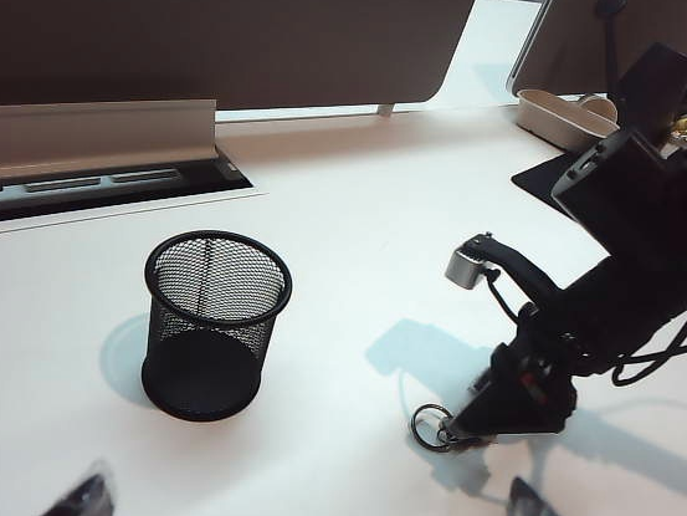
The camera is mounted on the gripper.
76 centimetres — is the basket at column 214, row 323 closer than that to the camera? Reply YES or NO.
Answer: YES
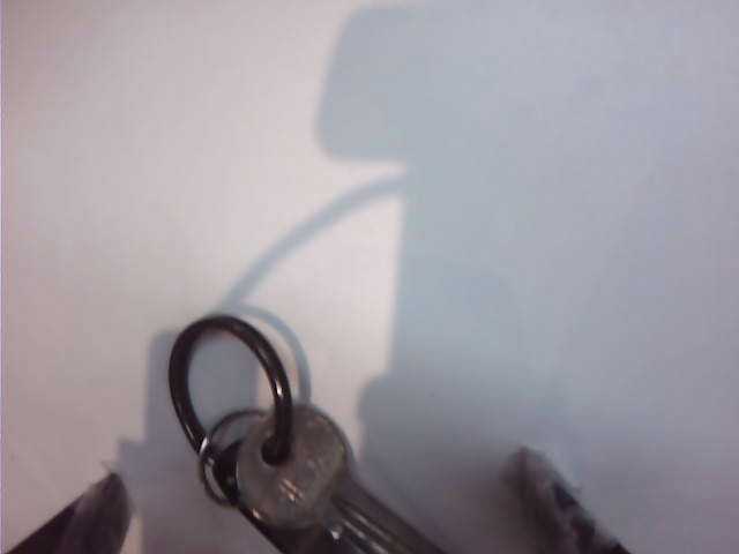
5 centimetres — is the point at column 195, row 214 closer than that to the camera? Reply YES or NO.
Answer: NO
